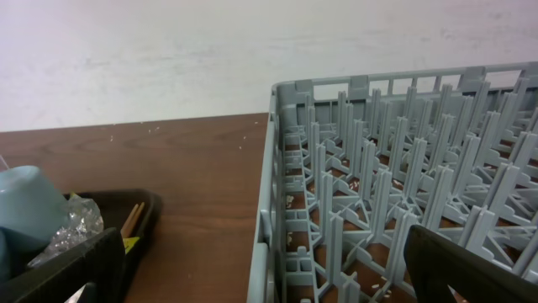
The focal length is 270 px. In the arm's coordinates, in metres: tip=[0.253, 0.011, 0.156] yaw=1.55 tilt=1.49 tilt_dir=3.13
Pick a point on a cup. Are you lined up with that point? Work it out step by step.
Cup: pixel (32, 201)
Where the gripper would land, going straight down: below the image
Gap right in the image ≈ -0.270 m
Gap up in the image ≈ 0.164 m
Image right, in the arm's axes = (cos(yaw), sin(yaw)) = (cos(1.55), sin(1.55)) = (0.021, 1.000)
Image up, in the arm's axes = (-sin(yaw), cos(yaw)) = (-1.000, 0.021)
Move = gap right × image right + gap up × image up = -0.270 × (0.021, 1.000) + 0.164 × (-1.000, 0.021) = (-0.170, -0.267) m
Target = tip + move = (0.253, 0.011) + (-0.170, -0.267) = (0.083, -0.256) m
Distance to move = √((-0.170)² + (-0.267)²) = 0.317 m
Lined up (within 0.02 m)? 0.317 ≥ 0.02, so no
